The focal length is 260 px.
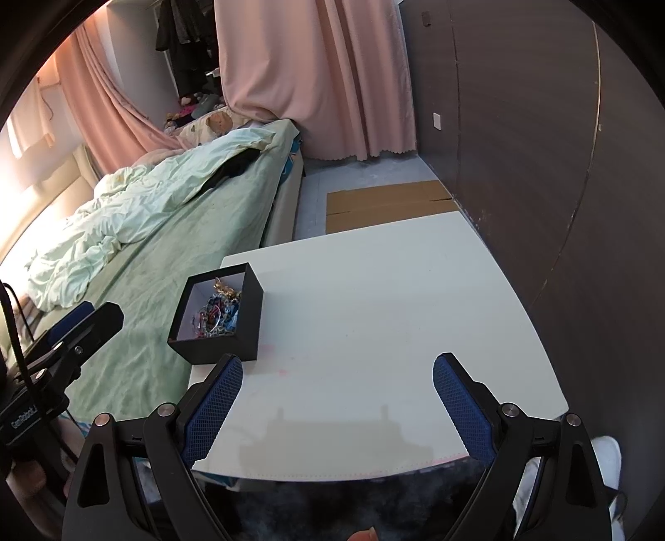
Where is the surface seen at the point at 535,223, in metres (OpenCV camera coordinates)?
(0.581, -0.185, 0.566)

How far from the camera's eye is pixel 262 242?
0.76 m

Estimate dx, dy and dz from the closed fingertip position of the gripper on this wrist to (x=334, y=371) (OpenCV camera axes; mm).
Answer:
(-3, 55, 138)

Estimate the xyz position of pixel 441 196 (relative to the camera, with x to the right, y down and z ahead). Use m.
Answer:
(0.553, -0.476, 1.213)

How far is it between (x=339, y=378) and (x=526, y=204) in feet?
2.44

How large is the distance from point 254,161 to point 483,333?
0.89 meters

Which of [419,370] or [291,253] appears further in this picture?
[291,253]

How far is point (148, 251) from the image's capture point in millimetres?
552

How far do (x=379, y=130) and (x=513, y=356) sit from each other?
1.63 meters

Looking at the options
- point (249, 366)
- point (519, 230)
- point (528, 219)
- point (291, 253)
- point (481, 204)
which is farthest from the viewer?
point (481, 204)

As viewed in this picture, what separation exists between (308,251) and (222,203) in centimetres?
39.3

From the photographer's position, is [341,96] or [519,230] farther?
[341,96]

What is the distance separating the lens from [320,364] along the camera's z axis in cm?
27.6

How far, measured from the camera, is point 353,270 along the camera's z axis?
1.184 ft

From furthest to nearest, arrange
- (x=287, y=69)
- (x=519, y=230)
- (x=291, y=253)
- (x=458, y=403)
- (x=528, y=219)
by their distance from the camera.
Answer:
(x=287, y=69), (x=519, y=230), (x=528, y=219), (x=291, y=253), (x=458, y=403)

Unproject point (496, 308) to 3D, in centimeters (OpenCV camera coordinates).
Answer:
(19.6, 2.6, 26.9)

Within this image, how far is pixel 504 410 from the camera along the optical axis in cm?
6.4

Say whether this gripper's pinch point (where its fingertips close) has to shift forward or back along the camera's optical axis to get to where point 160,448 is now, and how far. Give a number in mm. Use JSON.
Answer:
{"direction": "back", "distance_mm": 82}

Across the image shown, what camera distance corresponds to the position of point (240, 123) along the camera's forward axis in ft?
4.65

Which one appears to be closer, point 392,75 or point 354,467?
point 354,467

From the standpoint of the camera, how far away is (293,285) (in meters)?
0.36

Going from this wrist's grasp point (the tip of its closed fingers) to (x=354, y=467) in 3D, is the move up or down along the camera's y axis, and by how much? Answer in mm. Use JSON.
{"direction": "down", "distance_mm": 131}

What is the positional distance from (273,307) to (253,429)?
16.6cm

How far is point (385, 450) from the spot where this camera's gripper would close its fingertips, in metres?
0.14

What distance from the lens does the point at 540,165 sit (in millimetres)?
468

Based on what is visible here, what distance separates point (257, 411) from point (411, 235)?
32.7 centimetres

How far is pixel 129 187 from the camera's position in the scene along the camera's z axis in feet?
3.14
